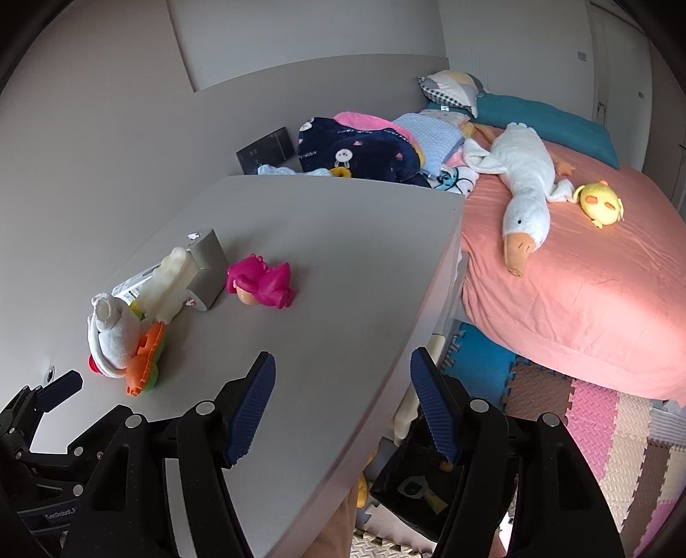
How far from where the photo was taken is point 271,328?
0.22 meters

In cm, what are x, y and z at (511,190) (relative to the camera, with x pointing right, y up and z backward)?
(55.3, 32.3, -69.5)

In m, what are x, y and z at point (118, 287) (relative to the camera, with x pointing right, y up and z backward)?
(-0.320, 0.001, -0.275)

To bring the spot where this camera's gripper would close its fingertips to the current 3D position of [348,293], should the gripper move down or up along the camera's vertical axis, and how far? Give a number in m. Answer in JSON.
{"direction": "up", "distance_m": 0.032}

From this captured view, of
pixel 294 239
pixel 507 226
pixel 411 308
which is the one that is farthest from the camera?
pixel 507 226

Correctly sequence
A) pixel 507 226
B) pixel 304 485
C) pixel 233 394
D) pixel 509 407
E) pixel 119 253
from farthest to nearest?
pixel 509 407, pixel 507 226, pixel 119 253, pixel 304 485, pixel 233 394

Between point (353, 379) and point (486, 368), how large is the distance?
0.89 m

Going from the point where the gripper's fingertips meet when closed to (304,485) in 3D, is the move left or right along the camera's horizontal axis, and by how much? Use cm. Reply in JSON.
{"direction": "left", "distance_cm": 2.5}

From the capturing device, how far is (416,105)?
129.1cm

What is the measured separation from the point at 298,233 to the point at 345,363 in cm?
17.3

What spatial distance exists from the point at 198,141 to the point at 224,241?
0.977 ft

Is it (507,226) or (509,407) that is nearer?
(507,226)

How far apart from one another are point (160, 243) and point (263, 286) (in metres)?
0.32

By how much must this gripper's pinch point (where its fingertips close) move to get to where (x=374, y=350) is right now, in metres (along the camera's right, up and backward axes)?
(0.021, -0.008, -0.057)

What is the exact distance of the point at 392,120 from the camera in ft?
3.57

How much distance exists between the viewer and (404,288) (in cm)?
21.8

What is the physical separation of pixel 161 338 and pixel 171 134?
41.7 centimetres

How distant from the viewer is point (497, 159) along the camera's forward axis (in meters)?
0.74

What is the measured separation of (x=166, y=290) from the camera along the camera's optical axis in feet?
0.75

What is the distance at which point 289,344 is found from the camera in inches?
7.95

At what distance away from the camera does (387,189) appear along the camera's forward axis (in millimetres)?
328

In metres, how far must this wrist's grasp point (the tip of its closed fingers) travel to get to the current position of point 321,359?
0.06

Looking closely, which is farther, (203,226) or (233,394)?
(203,226)

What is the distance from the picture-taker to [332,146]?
1.800ft

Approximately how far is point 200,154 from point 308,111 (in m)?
0.37

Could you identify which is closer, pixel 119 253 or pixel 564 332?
pixel 119 253

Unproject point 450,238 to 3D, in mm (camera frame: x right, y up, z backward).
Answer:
(110, 52, -251)
